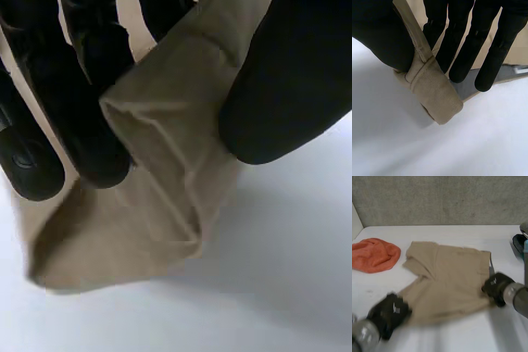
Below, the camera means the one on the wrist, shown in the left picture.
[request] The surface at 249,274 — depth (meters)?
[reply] roughly 0.20 meters
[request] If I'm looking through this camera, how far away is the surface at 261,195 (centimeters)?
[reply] roughly 21 centimeters
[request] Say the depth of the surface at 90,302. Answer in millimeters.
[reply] roughly 234 millimeters
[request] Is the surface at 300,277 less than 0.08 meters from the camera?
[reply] no
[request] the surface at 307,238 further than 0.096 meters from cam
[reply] yes
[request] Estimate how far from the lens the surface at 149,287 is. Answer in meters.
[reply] roughly 0.22 meters
